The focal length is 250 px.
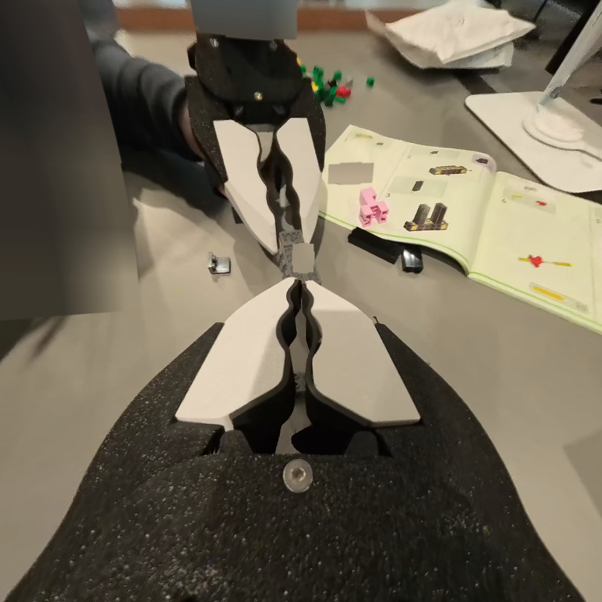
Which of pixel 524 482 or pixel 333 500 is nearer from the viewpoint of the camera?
pixel 333 500

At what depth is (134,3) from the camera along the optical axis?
43.9 centimetres

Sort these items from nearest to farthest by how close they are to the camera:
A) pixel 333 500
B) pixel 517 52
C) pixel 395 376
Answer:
pixel 333 500
pixel 395 376
pixel 517 52

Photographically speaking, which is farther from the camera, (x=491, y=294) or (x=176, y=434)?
(x=491, y=294)

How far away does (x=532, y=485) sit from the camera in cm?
15.6

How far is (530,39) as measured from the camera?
2.42 meters

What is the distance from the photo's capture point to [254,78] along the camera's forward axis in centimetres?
17.0

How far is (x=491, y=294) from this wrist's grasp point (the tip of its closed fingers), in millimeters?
184

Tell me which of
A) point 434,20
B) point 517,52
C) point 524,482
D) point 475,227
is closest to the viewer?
point 524,482

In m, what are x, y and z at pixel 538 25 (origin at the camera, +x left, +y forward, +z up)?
(-2.460, 2.613, 2.846)

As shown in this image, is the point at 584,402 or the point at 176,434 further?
the point at 584,402

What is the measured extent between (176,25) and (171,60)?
137 millimetres

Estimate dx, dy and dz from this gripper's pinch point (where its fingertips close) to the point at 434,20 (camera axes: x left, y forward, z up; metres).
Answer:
(-0.220, 0.275, 0.454)

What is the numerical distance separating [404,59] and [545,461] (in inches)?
24.07

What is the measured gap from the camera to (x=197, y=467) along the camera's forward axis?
51 mm

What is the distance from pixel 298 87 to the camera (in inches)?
7.02

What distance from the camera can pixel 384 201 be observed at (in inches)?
10.57

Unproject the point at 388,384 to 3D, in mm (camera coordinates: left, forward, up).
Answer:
(-25, 73, -24)

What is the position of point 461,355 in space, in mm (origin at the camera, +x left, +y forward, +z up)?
(-123, 194, -42)

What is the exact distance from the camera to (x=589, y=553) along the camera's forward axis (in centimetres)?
14.2

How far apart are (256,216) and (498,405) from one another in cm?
21.3

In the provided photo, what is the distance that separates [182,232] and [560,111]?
561 millimetres

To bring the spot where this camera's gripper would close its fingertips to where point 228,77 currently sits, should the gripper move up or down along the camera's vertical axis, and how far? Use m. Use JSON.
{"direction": "up", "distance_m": 0.136}

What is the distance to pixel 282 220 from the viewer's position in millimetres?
246

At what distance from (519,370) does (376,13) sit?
694 mm

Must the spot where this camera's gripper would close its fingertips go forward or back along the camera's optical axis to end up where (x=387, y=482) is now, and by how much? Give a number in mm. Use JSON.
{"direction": "back", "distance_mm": 95}

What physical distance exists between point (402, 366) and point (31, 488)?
21.2 cm
